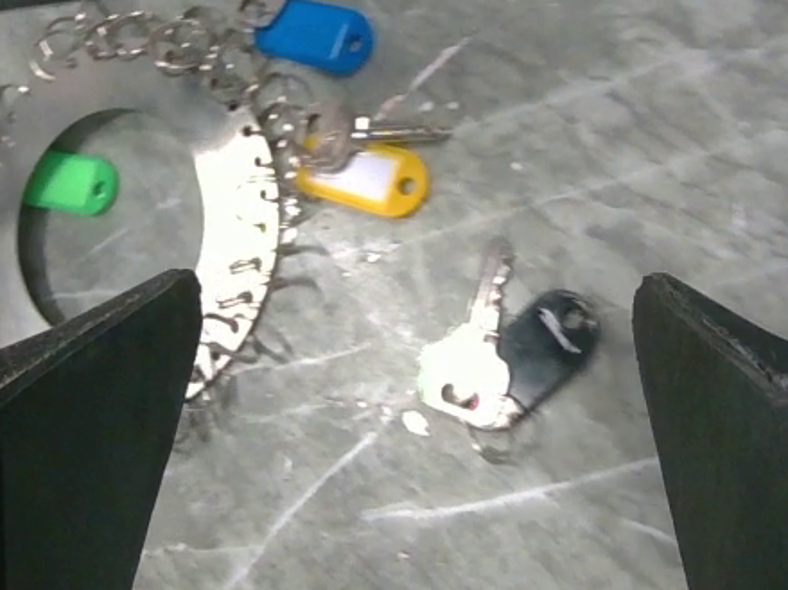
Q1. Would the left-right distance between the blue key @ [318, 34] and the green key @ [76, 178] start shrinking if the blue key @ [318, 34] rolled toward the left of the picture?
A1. Yes

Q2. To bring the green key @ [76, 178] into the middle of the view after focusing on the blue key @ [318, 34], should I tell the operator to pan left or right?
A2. Left

